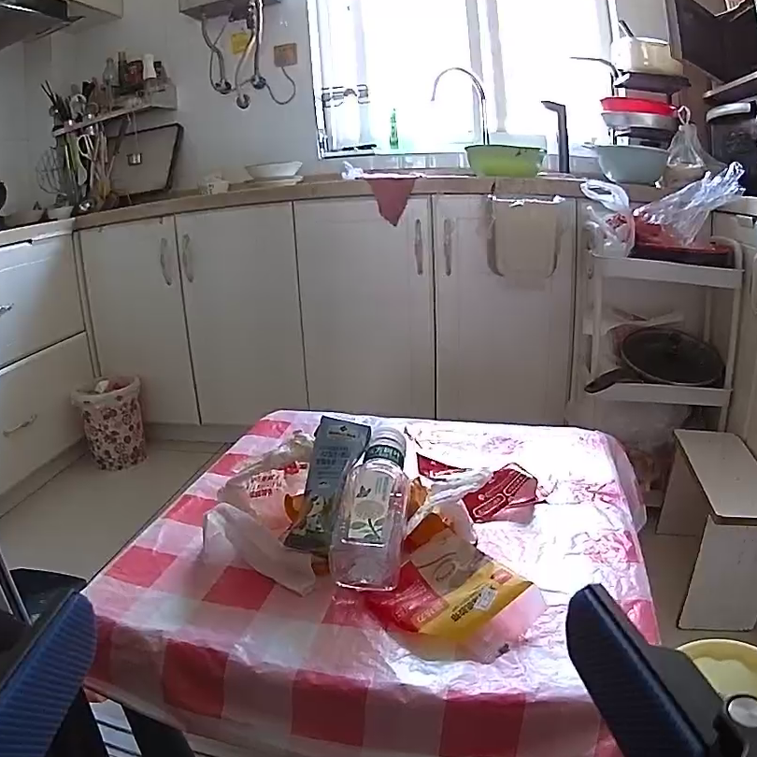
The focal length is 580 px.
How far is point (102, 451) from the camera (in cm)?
170.9
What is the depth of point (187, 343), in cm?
171.8
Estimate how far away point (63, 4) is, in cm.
139.8
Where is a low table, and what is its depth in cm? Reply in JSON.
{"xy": [293, 707], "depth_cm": 39.1}
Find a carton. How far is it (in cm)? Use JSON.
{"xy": [326, 496], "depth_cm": 49.9}
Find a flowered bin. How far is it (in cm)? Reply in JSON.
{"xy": [113, 421], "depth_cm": 168.0}
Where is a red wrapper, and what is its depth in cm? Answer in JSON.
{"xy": [494, 501], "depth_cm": 58.5}
